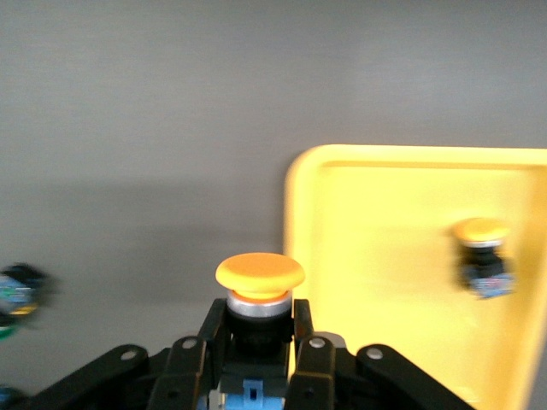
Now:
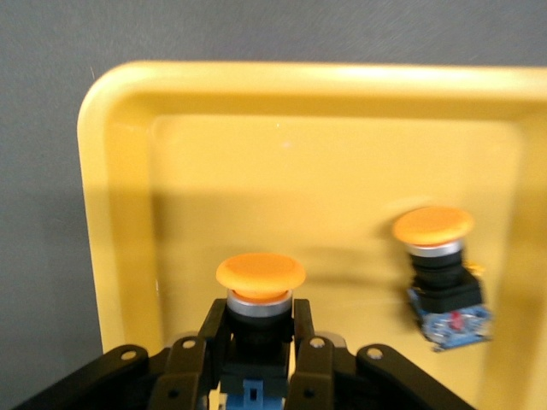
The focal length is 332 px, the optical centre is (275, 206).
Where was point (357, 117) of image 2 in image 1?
[440, 167]
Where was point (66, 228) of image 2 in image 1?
[254, 231]
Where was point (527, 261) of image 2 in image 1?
[533, 249]
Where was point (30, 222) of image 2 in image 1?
[231, 227]
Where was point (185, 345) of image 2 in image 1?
on the gripper
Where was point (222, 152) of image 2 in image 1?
[359, 186]
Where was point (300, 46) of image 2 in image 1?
[409, 127]
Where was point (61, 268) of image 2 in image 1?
hidden
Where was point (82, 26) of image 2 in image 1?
[281, 113]
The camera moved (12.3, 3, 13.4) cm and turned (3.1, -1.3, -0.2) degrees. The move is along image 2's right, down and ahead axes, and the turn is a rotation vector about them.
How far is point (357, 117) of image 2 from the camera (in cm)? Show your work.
Same point in image 1: (440, 167)
Lens distortion: small
With the camera's turn undone = (440, 167) rotated by (-3.1, 1.3, 0.2) degrees = (449, 185)
Disparity in x = 449 - 357 = 92 px
Pixels from centre = 449 - 275 = 174 px
Depth = (focal length * move right - pixels from centre * move ahead) / disparity = (332 * 12.3 - 174 * 13.4) / 92 = (4083.6 - 2331.6) / 92 = 1752 / 92 = 19.0 cm
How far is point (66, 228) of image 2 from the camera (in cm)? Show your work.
Same point in image 1: (254, 231)
Lens distortion: small
With the camera's turn undone = (254, 231) rotated by (-3.1, 1.3, 0.2) degrees = (261, 249)
Disparity in x = 261 - 66 = 195 px
Pixels from centre = 261 - 275 = -14 px
Depth = (focal length * move right - pixels from centre * move ahead) / disparity = (332 * 12.3 - (-14) * 13.4) / 195 = (4083.6 - (-187.6)) / 195 = 4271.2 / 195 = 21.9 cm
